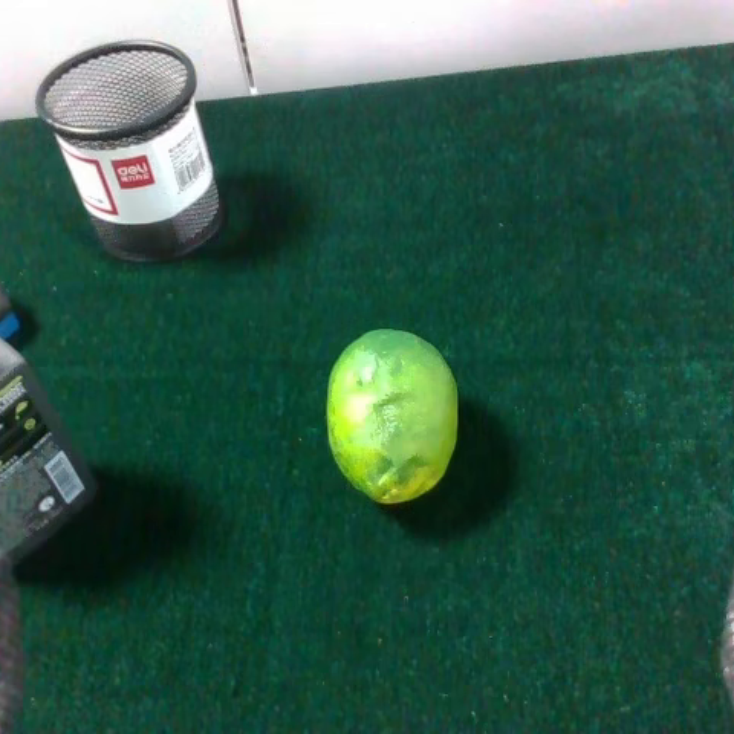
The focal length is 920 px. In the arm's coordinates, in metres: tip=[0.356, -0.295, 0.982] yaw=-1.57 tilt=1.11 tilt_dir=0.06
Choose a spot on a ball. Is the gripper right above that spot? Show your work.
Ball: at (392, 415)
Going straight down, the gripper lands: below the image
Error right in the image: about -0.005 m
Error up in the image: about 0.189 m
Image right, in the arm's axes = (cos(yaw), sin(yaw)) = (cos(-1.57), sin(-1.57)) = (0.001, -1.000)
Image up, in the arm's axes = (-sin(yaw), cos(yaw)) = (1.000, 0.001)
Move = error right * image right + error up * image up = -0.005 * (0.001, -1.000) + 0.189 * (1.000, 0.001) = (0.189, 0.005) m
Goal = tip + move = (0.356, -0.295) + (0.189, 0.005) = (0.545, -0.290) m
Length of the move = sqrt(0.189^2 + 0.005^2) = 0.189 m
Lined up (within 0.02 m)? 0.189 >= 0.02, so no
